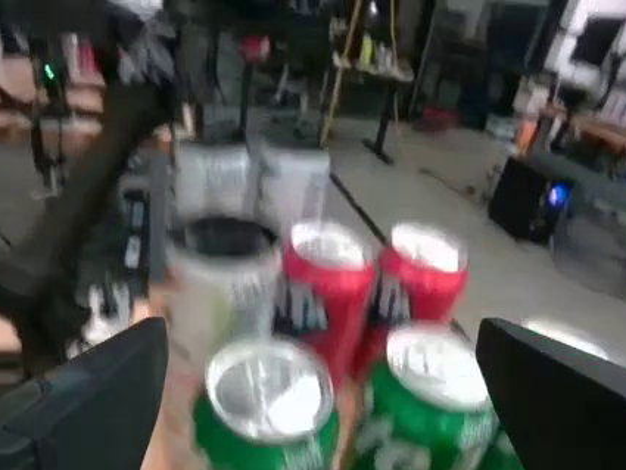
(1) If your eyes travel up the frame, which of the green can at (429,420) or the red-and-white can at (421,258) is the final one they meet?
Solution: the red-and-white can
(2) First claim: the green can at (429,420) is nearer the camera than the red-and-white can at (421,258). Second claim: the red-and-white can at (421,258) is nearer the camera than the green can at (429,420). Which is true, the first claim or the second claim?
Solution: the first claim
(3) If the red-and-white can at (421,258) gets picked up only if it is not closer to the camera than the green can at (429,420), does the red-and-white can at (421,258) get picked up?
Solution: yes
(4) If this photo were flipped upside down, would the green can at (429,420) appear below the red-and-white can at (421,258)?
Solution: no
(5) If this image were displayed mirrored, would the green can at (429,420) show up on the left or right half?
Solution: left
